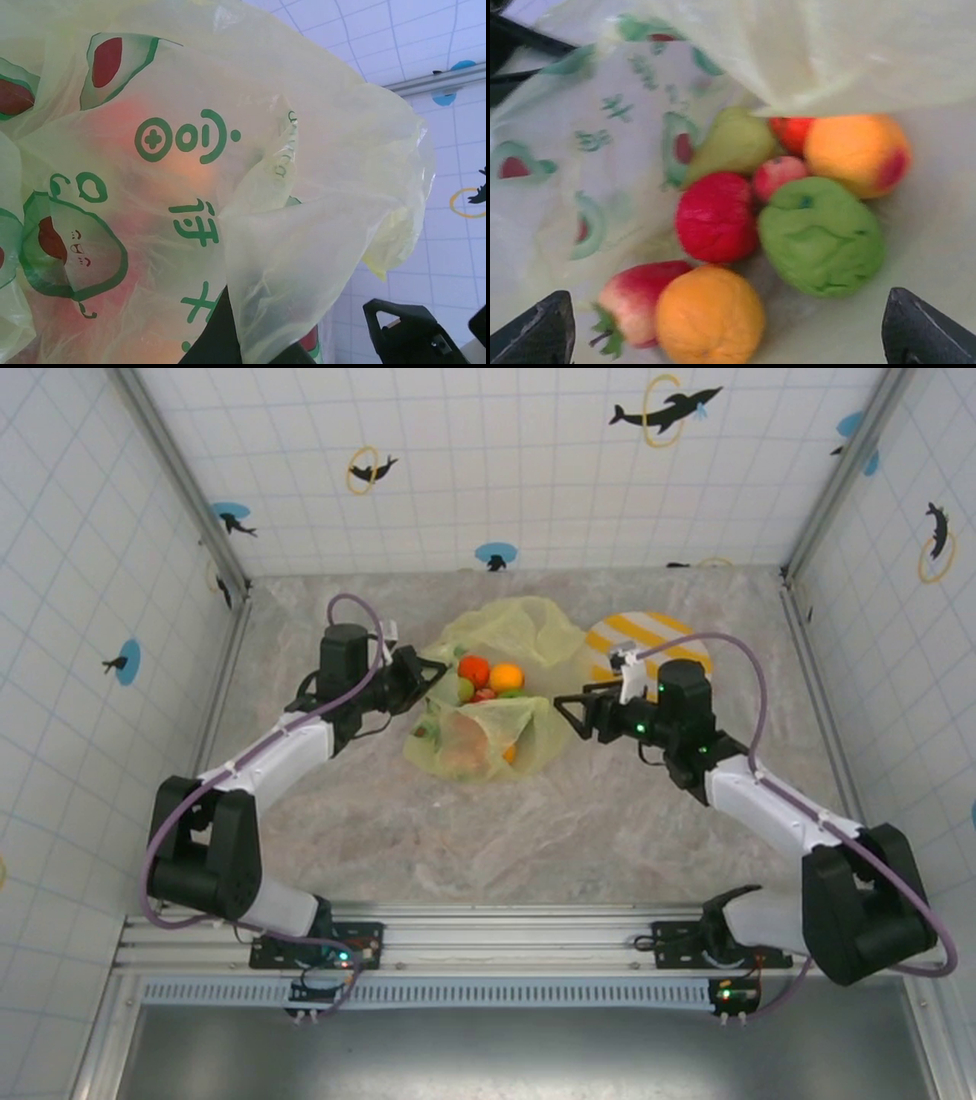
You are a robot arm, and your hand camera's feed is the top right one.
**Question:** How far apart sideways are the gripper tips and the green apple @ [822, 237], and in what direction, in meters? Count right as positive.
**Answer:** 0.054

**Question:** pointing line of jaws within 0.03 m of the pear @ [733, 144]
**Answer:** no

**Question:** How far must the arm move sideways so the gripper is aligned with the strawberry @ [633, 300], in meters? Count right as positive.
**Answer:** -0.063

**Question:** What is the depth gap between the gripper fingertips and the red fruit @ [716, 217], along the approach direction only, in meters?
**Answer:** 0.176

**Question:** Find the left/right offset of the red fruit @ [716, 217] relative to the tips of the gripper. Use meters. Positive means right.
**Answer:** -0.007

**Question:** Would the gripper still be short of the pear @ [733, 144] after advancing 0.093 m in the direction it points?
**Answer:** yes

